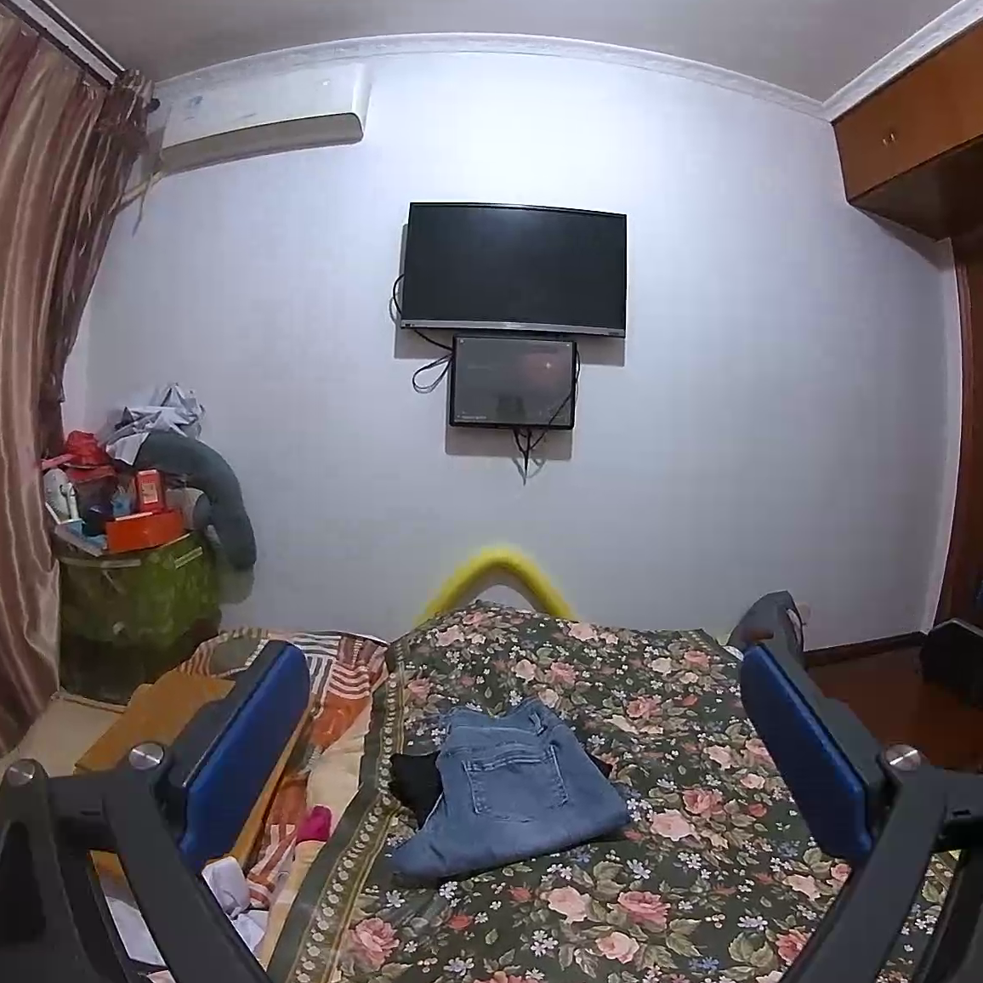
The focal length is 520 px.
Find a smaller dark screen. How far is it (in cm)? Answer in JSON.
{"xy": [512, 381], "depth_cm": 162.0}
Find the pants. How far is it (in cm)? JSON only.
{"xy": [512, 786], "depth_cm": 55.4}
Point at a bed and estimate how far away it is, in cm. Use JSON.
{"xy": [690, 911], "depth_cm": 34.6}
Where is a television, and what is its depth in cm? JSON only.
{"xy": [512, 269], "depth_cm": 156.1}
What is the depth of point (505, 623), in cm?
100.6
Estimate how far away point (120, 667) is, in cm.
128.1
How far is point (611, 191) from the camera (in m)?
1.612
